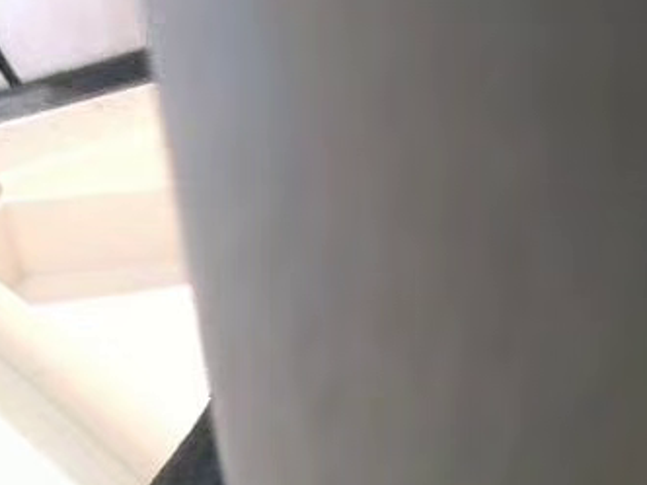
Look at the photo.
1. does point (622, 108) sit further than 90 mm away from the lens
(yes/no)
no
2. What's the camera's distance to point (404, 318)? Reply in plain English.
Close to 50 mm.
3. How much distance separates the camera from point (460, 199)? Reply in plain English.
46 mm from the camera.
4. how far away is point (328, 240) from the camera in this shot
Reply in plain English.
50 mm or so.
5. Report the depth value at point (497, 304). Reply in plain English.
Around 47 mm.
